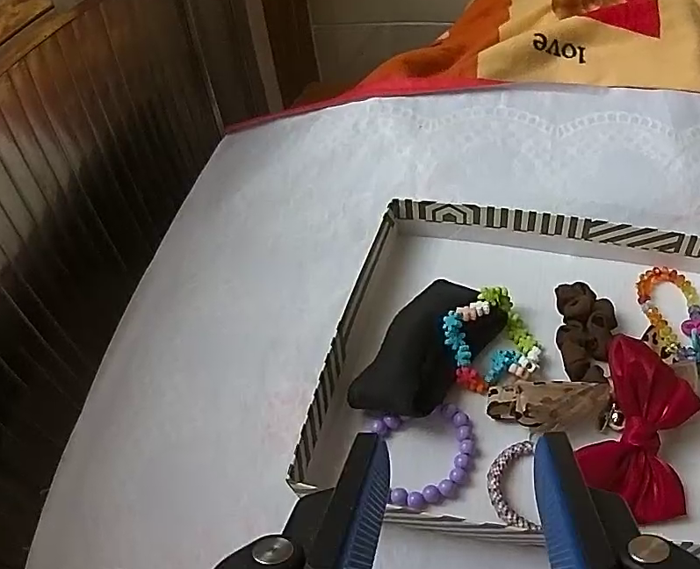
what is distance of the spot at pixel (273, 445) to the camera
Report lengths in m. The camera sees the spot at pixel (273, 445) at a depth of 0.316 meters.
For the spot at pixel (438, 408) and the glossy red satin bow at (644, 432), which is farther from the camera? Of the two, the spot at pixel (438, 408) and the glossy red satin bow at (644, 432), the farther is the spot at pixel (438, 408).
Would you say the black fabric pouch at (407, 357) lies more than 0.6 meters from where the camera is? No.
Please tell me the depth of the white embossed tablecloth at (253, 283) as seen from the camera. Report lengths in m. The camera is separated from the white embossed tablecloth at (253, 283) by 0.411 meters.
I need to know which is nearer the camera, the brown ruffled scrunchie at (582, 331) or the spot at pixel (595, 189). Of the spot at pixel (595, 189) and the brown ruffled scrunchie at (582, 331), the one nearer the lens is the brown ruffled scrunchie at (582, 331).
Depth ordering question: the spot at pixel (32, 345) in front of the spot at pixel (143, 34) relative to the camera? Yes.
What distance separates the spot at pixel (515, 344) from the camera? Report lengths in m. The estimated depth of the spot at pixel (515, 344) from the camera is 0.334 meters.
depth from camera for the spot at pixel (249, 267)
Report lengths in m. From where the picture was taken, the spot at pixel (249, 267) is about 0.422 meters away.
